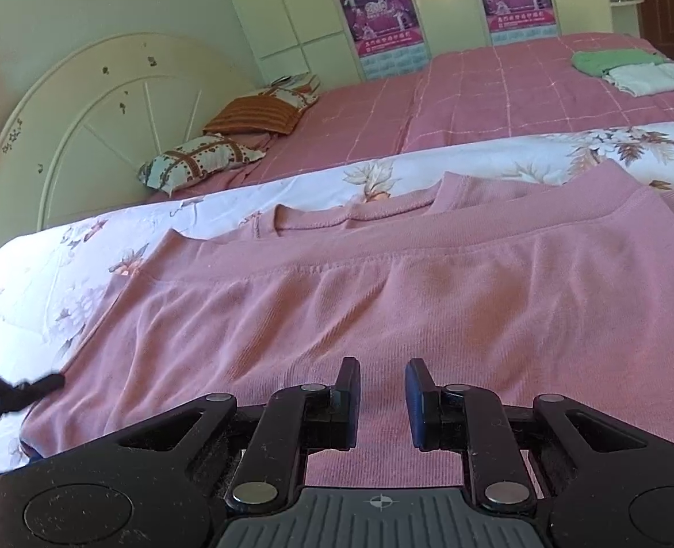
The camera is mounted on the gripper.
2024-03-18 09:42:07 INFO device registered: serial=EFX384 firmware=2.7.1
What's the camera depth reading for the cream headboard at (94, 109) in millimeters?
1253
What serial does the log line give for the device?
EFX384
Of the two, the surface at (114, 177) and the surface at (356, 236), which one is farther back?
surface at (114, 177)
What is the depth value of the pink checked cover at (525, 98) in millimeters?
1058
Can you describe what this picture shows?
A black robot gripper is held over a pink garment spread on a white floral sheet, with a pink-covered bed and a cream headboard behind it.
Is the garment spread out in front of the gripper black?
No, it's pink.
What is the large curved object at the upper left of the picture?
A cream headboard
